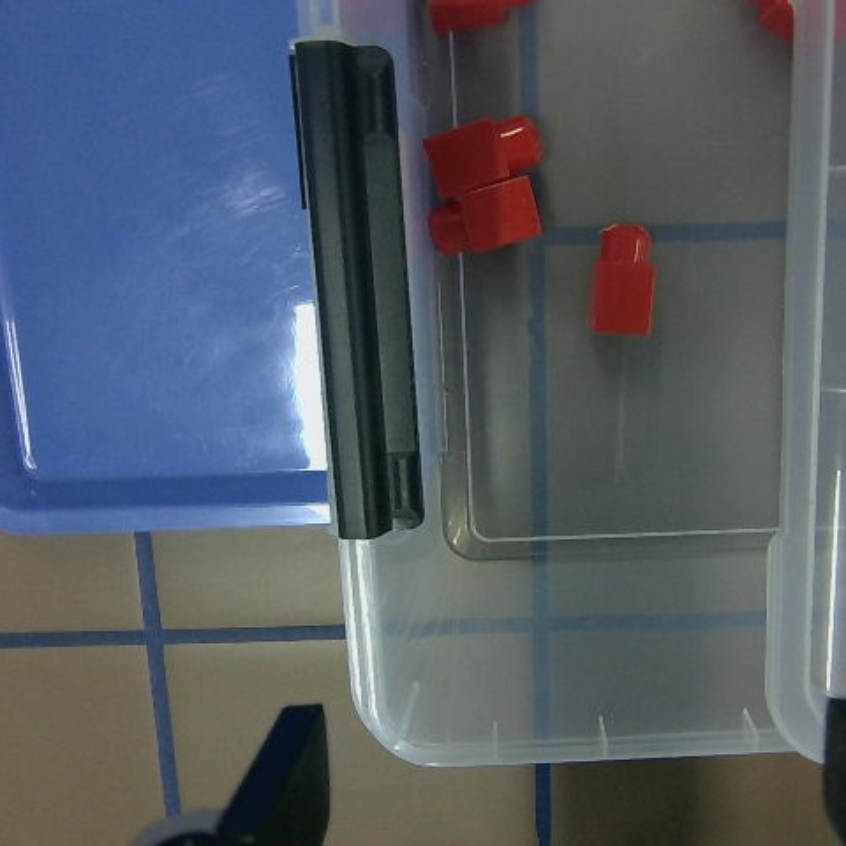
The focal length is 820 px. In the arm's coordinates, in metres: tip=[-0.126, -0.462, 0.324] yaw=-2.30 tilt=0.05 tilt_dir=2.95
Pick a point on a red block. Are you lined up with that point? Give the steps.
Red block: pixel (626, 272)
Going straight down, the gripper lands at: (516, 435)
Gap right in the picture ≈ 0.058 m
Gap up in the picture ≈ 0.092 m
Picture right, in the arm's axes = (cos(yaw), sin(yaw)) = (cos(-2.30), sin(-2.30)) = (-0.666, -0.746)
Picture up, in the arm's axes = (-sin(yaw), cos(yaw)) = (0.746, -0.666)
Move = gap right × picture right + gap up × picture up = 0.058 × (-0.666, -0.746) + 0.092 × (0.746, -0.666) = (0.030, -0.105) m
Target = tip + move = (-0.126, -0.462) + (0.030, -0.105) = (-0.096, -0.567) m
Distance to move = √(0.030² + (-0.105)²) = 0.109 m
Lined up (within 0.02 m)? 0.109 ≥ 0.02, so no
